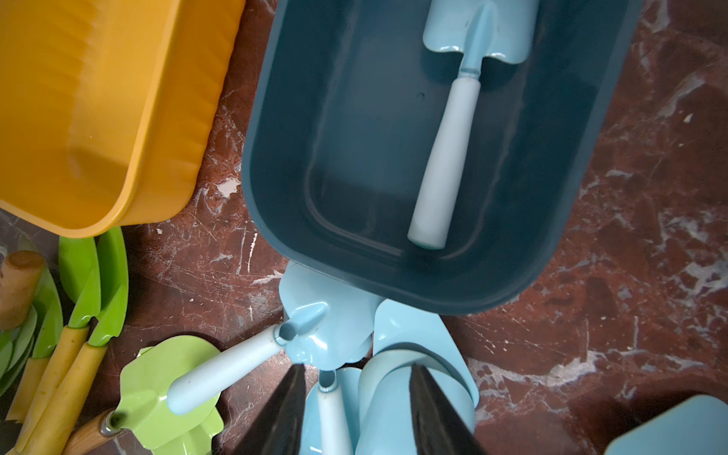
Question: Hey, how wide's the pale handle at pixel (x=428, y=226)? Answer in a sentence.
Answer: The pale handle at pixel (x=428, y=226) has a width of 2.2 centimeters.

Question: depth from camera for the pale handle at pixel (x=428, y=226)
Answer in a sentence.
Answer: The depth of the pale handle at pixel (x=428, y=226) is 16.8 centimeters.

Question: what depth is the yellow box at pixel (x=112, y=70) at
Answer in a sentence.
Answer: From the lens, the yellow box at pixel (x=112, y=70) is about 23.3 centimeters away.

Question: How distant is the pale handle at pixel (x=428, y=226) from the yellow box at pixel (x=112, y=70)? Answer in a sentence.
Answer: The 3D distance between the yellow box at pixel (x=112, y=70) and the pale handle at pixel (x=428, y=226) comes to 30.9 centimeters.

